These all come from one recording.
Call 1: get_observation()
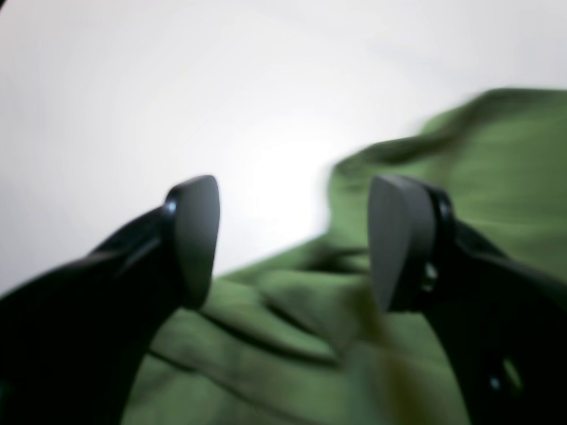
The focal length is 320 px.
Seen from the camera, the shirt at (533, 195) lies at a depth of 0.192 m.
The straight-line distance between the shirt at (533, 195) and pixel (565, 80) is 0.101 m.
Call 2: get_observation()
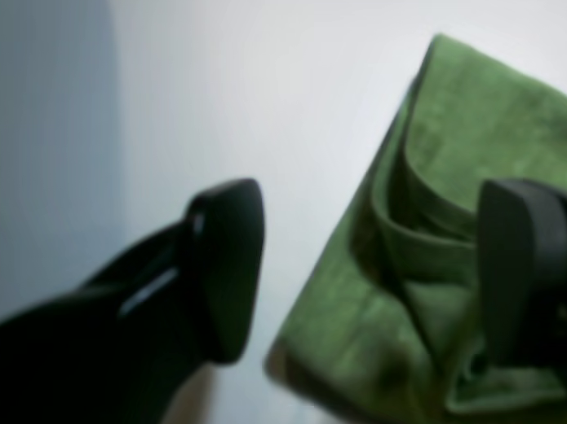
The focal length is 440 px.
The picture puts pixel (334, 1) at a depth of 0.218 m.
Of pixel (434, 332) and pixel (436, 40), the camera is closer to pixel (434, 332).
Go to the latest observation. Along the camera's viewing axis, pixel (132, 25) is 0.225 m out.
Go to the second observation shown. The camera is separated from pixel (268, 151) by 0.193 m.
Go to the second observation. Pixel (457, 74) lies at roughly 0.186 m from the camera.
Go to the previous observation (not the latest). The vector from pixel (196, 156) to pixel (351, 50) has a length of 0.154 m.
